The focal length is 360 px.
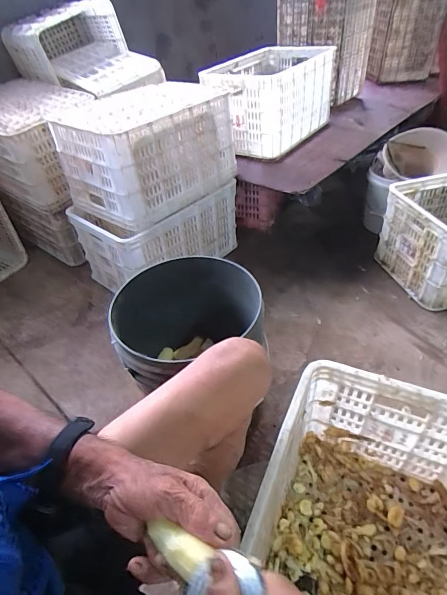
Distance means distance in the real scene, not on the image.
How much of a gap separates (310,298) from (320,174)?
1.504 ft

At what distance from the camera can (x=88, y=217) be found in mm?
1258

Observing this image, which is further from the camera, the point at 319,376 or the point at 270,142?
the point at 270,142

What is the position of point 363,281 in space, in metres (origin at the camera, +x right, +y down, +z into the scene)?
(0.516, -0.058, 1.329)

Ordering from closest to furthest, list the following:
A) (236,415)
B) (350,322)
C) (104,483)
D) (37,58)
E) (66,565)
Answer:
(104,483) < (66,565) < (236,415) < (350,322) < (37,58)

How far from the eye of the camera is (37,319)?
1.28 meters

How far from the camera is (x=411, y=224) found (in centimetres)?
118.3

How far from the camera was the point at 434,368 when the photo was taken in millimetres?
1021

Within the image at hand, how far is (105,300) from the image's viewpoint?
134.0cm

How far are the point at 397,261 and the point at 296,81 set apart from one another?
79.5cm

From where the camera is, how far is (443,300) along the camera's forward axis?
115.5cm

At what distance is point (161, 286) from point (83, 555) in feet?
1.78

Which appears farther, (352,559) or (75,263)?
(75,263)

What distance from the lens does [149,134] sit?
40.06 inches

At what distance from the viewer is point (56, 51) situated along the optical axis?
1.63m

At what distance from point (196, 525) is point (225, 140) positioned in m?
1.26

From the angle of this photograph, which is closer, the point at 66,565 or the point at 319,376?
the point at 66,565

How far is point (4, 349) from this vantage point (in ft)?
3.96

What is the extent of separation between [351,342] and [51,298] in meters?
1.08

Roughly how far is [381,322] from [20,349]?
1.18 metres

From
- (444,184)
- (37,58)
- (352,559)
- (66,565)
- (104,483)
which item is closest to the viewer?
(104,483)

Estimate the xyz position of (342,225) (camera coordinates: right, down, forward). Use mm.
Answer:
(516, -313, 1568)

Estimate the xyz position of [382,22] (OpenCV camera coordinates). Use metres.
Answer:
(0.925, -1.605, 2.104)
